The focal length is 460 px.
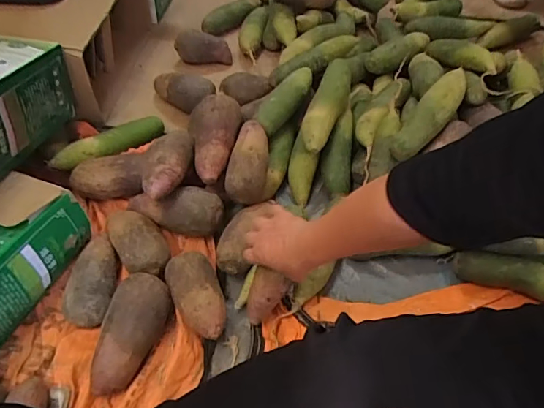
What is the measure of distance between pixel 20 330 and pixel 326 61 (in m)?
0.75

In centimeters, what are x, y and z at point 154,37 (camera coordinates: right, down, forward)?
(-29.8, -42.2, 116.1)

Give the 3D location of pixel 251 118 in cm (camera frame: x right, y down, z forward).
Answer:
(-3.7, -15.8, 84.0)

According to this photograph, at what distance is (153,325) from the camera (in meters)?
0.64

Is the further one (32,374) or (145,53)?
(145,53)

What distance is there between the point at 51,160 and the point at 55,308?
26.6 centimetres

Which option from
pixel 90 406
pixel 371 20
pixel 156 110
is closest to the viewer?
pixel 90 406

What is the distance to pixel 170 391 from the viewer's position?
2.023 feet

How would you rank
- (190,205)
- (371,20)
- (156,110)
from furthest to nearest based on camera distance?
(371,20) → (156,110) → (190,205)

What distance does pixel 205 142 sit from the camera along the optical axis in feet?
2.55

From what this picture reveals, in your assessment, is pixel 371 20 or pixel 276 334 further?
pixel 371 20

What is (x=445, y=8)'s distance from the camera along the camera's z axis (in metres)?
1.27

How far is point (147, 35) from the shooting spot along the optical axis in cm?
114.1

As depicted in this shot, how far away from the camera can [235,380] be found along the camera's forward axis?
1.237 ft

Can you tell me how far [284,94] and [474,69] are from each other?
37.6 centimetres

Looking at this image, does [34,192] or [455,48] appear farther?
[455,48]

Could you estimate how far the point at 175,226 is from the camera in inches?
29.98

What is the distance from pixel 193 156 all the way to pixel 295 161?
0.630 ft

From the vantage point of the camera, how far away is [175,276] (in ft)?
2.22

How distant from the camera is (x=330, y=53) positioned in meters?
0.99

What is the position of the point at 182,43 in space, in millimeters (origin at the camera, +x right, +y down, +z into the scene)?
(-203, -363, 1035)

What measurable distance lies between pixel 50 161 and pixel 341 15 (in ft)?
2.56

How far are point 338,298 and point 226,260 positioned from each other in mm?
192
